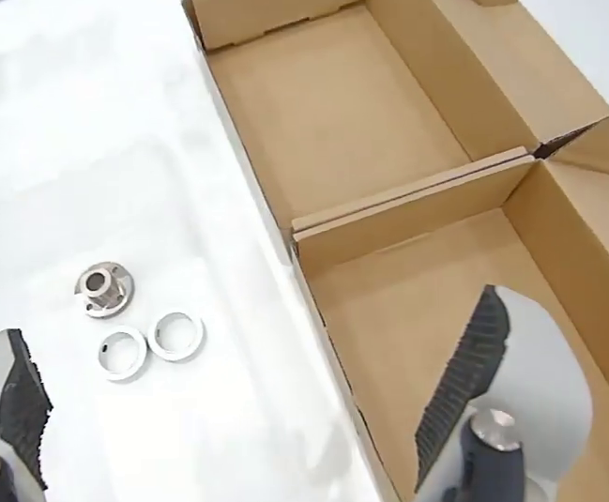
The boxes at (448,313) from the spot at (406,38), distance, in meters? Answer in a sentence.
In the real scene, the boxes at (448,313) and the spot at (406,38) are separated by 0.310 meters, point to point.
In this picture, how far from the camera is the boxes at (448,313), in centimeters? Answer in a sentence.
In this image, the depth of the boxes at (448,313) is roughly 39.7 centimeters.
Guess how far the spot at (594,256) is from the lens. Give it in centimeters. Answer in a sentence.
The distance between the lens and the spot at (594,256) is 36.1 centimeters.
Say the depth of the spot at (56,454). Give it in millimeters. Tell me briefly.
The depth of the spot at (56,454) is 345 millimeters.
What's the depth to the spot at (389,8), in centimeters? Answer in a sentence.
Relative to the camera, the spot at (389,8) sits at a depth of 53.7 centimeters.
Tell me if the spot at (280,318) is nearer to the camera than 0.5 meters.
yes
